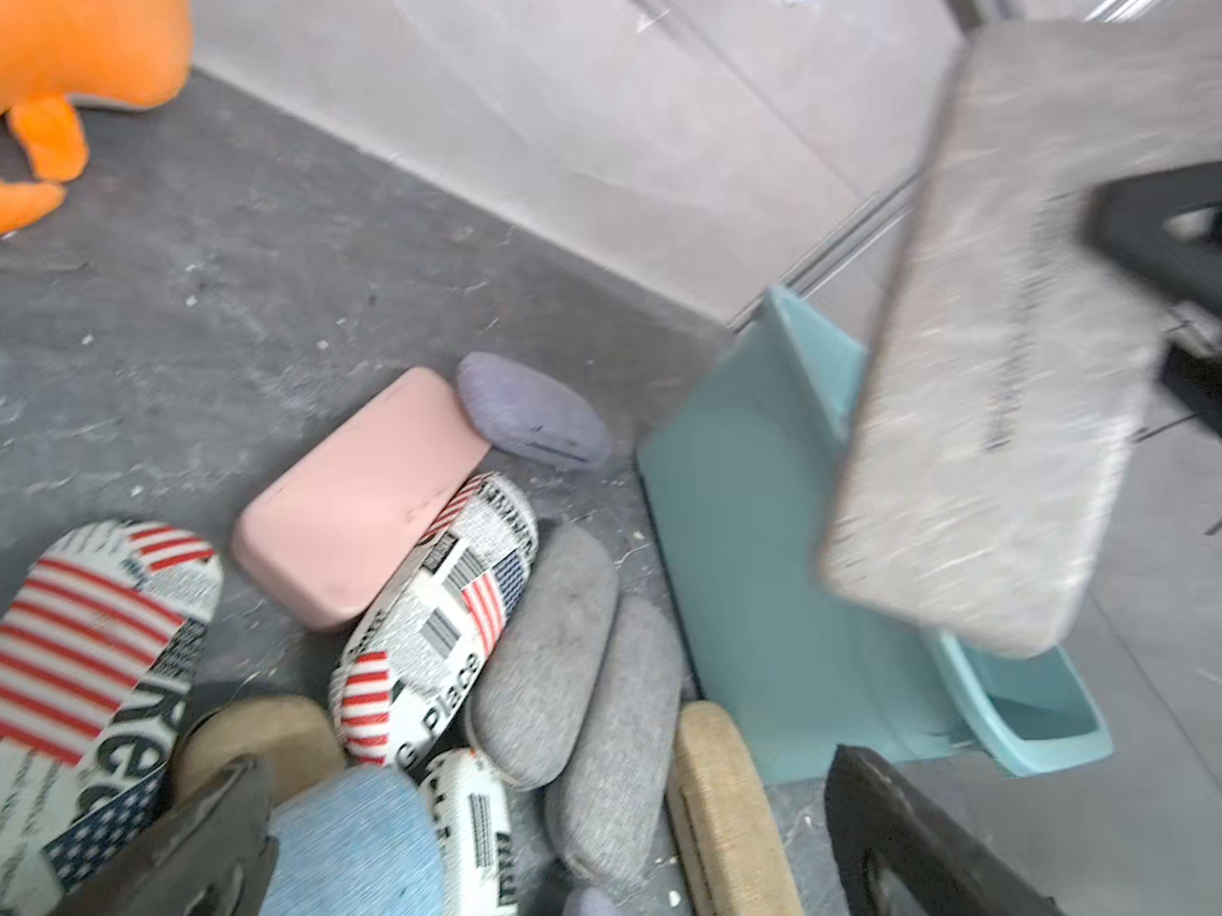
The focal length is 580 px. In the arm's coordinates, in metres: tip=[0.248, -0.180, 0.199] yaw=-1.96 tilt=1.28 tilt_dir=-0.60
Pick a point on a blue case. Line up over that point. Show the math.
Blue case: at (346, 879)
Going straight down, the gripper lands at: (306, 898)
Gap right in the image: about 0.011 m
Gap up in the image: about 0.005 m
Image right, in the arm's axes = (cos(yaw), sin(yaw)) = (cos(-1.96), sin(-1.96)) = (-0.379, -0.925)
Image up, in the arm's axes = (-sin(yaw), cos(yaw)) = (0.925, -0.379)
Move = gap right * image right + gap up * image up = 0.011 * (-0.379, -0.925) + 0.005 * (0.925, -0.379) = (0.000, -0.012) m
Goal = tip + move = (0.248, -0.180) + (0.000, -0.012) = (0.248, -0.192) m
Distance to move = sqrt(0.000^2 + (-0.012)^2) = 0.012 m
Already lined up (within 0.02 m)? 0.012 < 0.02, so yes
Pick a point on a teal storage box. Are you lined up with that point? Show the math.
Teal storage box: at (760, 542)
Going straight down, the gripper lands at: (306, 898)
Gap right in the image: about 0.239 m
Gap up in the image: about 0.203 m
Image right, in the arm's axes = (cos(yaw), sin(yaw)) = (cos(-1.96), sin(-1.96)) = (-0.379, -0.925)
Image up, in the arm's axes = (-sin(yaw), cos(yaw)) = (0.925, -0.379)
Move = gap right * image right + gap up * image up = 0.239 * (-0.379, -0.925) + 0.203 * (0.925, -0.379) = (0.097, -0.298) m
Goal = tip + move = (0.248, -0.180) + (0.097, -0.298) = (0.345, -0.478) m
Distance to move = sqrt(0.097^2 + (-0.298)^2) = 0.313 m
Lined up (within 0.02 m)? 0.313 >= 0.02, so no
